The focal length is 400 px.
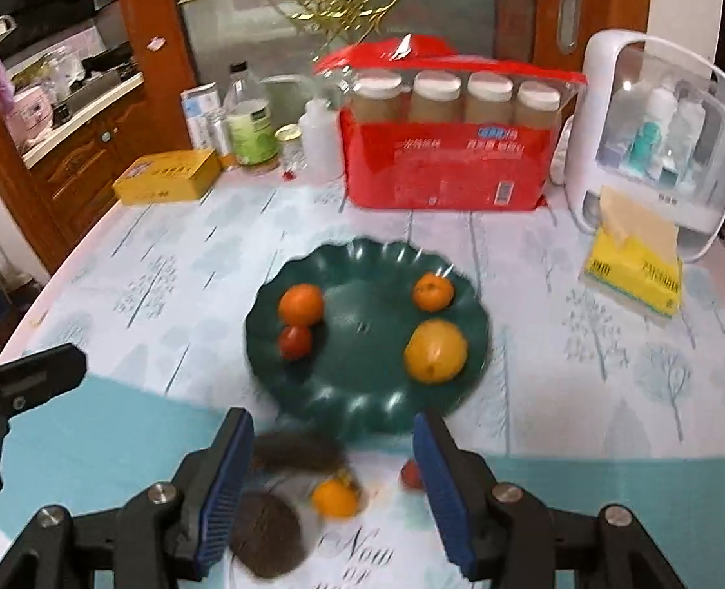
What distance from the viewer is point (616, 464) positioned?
28.8 centimetres

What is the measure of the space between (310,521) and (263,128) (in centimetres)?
56.4

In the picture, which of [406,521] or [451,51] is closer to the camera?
[406,521]

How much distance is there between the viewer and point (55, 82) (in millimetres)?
1044

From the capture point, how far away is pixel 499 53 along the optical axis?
1.797ft

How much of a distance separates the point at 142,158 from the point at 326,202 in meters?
0.401

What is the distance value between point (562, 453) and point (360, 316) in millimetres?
247

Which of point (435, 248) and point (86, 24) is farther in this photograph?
point (86, 24)

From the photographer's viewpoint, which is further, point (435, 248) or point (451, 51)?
point (435, 248)

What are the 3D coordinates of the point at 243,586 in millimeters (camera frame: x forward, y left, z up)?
(238, 90, -231)

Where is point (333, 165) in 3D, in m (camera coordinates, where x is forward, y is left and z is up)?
(0.600, 0.044, 0.204)

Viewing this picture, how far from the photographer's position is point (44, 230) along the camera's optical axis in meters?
1.026

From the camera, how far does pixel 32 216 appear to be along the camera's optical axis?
96.3cm

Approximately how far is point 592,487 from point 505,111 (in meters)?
0.413

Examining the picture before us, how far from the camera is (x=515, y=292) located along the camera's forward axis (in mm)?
436

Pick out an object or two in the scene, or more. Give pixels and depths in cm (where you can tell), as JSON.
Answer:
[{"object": "round brown fruit", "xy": [265, 538], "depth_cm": 22.3}, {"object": "dark green scalloped plate", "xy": [364, 380], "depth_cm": 36.3}, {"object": "yellow carton", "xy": [167, 174], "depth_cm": 58.5}, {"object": "white clear-fronted box", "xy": [667, 140]}, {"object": "yellow tissue pack", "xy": [635, 263], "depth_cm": 38.4}, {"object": "bigger yellow-orange fruit", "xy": [436, 350], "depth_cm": 32.9}]

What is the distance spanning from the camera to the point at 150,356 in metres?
0.394

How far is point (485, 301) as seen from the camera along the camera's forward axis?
42.9cm
